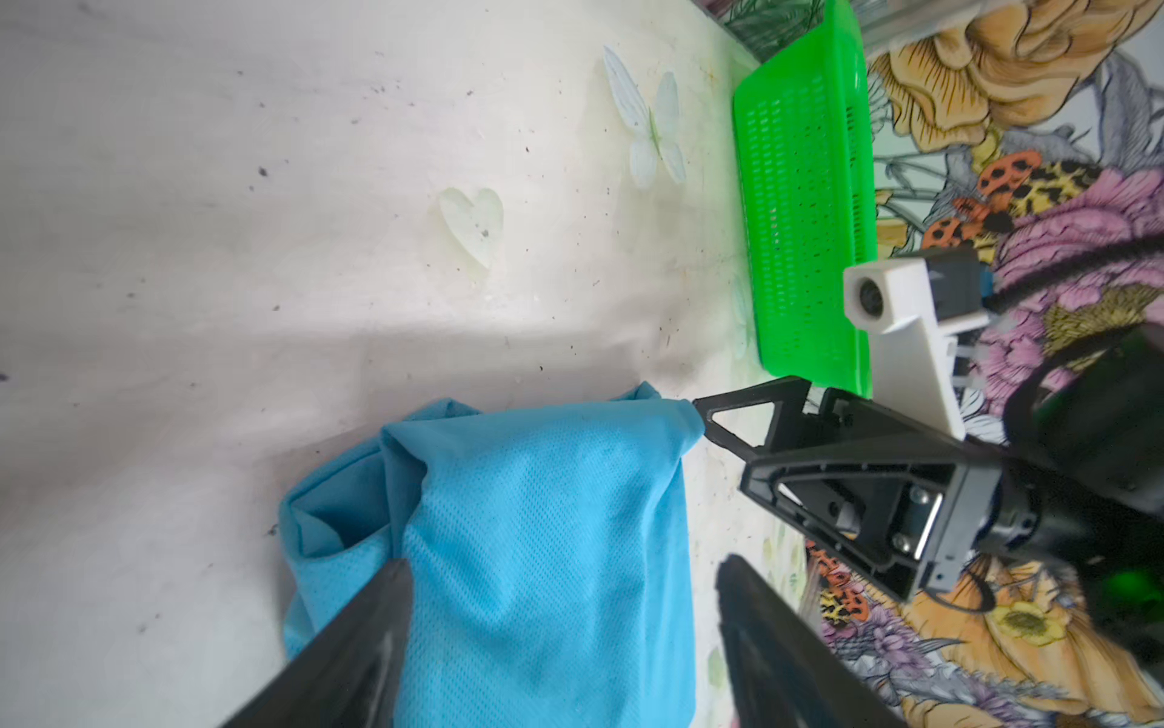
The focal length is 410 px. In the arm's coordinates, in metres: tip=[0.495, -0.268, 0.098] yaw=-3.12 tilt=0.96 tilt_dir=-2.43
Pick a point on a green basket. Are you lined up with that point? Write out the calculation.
Green basket: pixel (802, 102)
Going straight down, the gripper lands at: (461, 542)
Offset right in the picture ≈ 0.329 m
Offset up in the picture ≈ 0.280 m
Picture right, in the arm's axes = (cos(yaw), sin(yaw)) = (cos(-3.12), sin(-3.12)) = (-1.000, -0.022)
Picture up, in the arm's axes = (-sin(yaw), cos(yaw)) = (0.022, -1.000)
Move = offset right * picture right + offset up * picture up = 0.329 * (-1.000, -0.022) + 0.280 * (0.022, -1.000) = (-0.323, -0.287) m
Target = tip + move = (0.495, -0.268) + (-0.323, -0.287) = (0.172, -0.555) m
Distance to move = sqrt((-0.323)^2 + (-0.287)^2) = 0.432 m
Lined up (within 0.02 m)? 0.432 >= 0.02, so no
